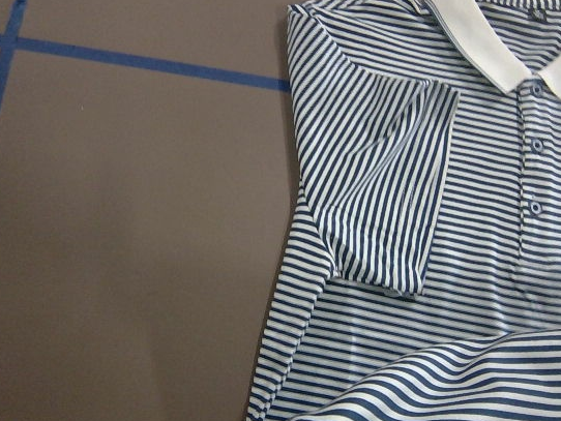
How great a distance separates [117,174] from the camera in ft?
1.11

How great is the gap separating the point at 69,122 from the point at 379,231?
0.24 metres

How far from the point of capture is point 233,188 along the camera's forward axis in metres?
0.35

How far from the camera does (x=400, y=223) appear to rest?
35.8 centimetres

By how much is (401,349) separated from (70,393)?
0.22 metres

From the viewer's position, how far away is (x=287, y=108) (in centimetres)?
37.1

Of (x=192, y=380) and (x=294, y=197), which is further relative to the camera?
(x=294, y=197)

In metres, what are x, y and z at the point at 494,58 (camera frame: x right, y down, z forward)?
(0.176, -0.125, 0.399)

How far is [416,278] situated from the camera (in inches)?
13.91

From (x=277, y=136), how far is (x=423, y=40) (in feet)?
0.49

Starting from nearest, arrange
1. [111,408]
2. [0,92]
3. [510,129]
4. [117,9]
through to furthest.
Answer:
1. [111,408]
2. [0,92]
3. [117,9]
4. [510,129]

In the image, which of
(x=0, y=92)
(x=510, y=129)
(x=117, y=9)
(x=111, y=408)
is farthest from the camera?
(x=510, y=129)

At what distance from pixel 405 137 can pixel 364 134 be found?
0.03 m

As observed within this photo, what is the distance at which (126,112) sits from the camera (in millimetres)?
350

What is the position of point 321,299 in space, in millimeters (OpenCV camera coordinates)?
(29, 63, 340)

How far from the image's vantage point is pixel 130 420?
307 millimetres

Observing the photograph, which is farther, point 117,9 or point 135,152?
point 117,9

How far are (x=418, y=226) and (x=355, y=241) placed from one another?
50mm

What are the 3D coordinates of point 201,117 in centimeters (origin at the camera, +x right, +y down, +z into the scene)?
(-5.9, -7.0, 35.8)

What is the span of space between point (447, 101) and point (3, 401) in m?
0.38

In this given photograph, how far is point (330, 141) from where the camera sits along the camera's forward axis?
36.4 cm

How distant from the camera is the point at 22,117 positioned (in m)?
0.34

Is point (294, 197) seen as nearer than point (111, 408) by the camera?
No
